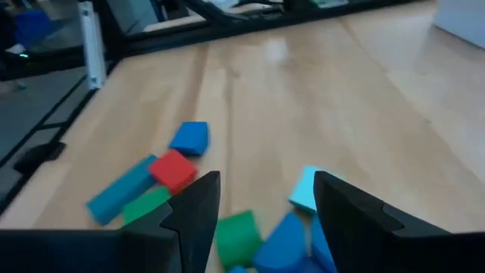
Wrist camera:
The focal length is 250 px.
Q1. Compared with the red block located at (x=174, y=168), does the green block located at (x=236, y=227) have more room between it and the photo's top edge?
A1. yes

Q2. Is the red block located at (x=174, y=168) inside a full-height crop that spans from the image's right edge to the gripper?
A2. no

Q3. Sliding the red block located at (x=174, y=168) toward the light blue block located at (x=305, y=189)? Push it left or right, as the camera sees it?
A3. right

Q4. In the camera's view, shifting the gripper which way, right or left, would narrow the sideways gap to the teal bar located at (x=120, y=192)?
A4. left

